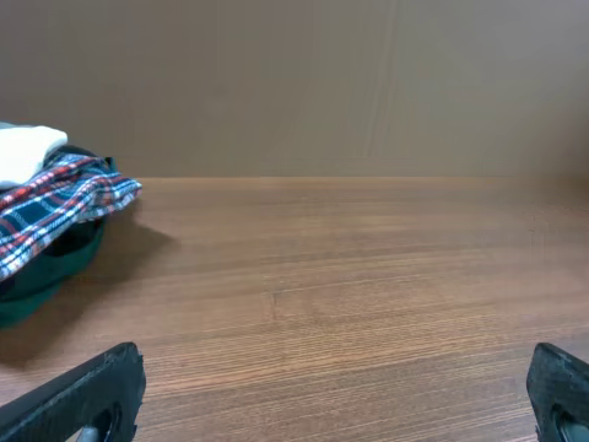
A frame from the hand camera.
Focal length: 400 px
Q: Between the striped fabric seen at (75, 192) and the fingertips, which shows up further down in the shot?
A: The fingertips are further down in the shot.
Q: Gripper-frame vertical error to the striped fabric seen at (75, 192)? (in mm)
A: You'd move 58 millimeters down.
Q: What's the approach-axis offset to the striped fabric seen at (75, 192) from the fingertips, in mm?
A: 254 millimeters or so.
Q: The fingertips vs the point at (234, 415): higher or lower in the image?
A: The fingertips are higher in the image.
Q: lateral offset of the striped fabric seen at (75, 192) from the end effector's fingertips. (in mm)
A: That's 234 millimeters to the left.
